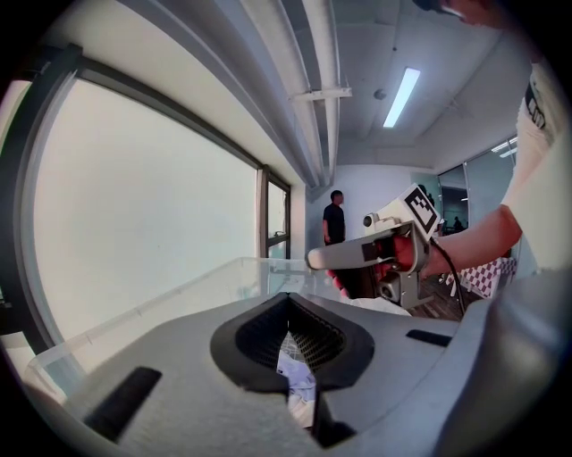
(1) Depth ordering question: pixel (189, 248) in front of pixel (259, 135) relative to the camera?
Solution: Yep
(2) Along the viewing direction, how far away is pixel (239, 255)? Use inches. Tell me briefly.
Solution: Around 47.0 inches.
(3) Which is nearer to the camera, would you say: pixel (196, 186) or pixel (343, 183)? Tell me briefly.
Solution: Pixel (196, 186) is closer to the camera.
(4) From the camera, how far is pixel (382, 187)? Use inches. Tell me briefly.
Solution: 101.6 inches or so.
